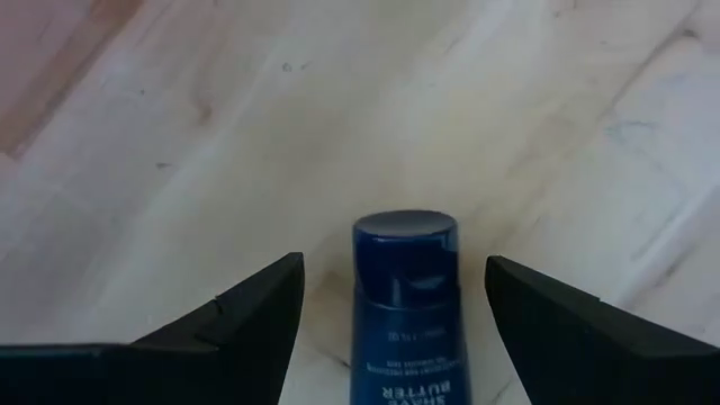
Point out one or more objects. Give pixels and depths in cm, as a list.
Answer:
- tube (402, 304): 9.4 cm

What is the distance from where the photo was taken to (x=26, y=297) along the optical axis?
11.4 centimetres

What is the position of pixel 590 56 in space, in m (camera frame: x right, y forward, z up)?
(0.075, 0.119, 0.050)

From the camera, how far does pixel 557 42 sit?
118mm

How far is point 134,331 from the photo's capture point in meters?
0.117

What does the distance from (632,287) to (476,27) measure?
10.3 cm

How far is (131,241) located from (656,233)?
17.5 centimetres

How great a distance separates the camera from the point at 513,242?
12.2 cm

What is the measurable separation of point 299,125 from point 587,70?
0.097 m

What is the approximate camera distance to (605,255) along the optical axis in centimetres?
12.4

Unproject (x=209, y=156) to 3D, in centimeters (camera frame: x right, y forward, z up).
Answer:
(-4.8, 11.5, 1.6)

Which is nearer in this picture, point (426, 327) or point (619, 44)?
point (426, 327)

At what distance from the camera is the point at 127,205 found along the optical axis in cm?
11.4

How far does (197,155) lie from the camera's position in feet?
0.377

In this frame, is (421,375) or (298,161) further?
(298,161)

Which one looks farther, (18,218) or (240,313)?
(18,218)

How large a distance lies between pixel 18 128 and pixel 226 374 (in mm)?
110

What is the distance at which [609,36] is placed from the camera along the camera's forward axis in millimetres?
119
